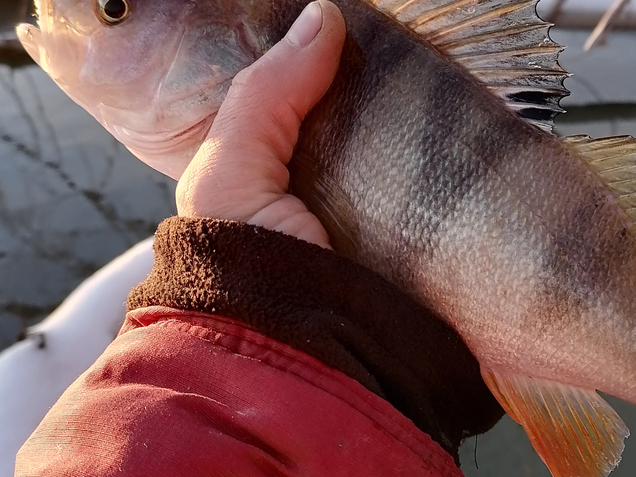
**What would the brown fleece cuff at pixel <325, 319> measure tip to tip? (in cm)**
Around 11.5 cm

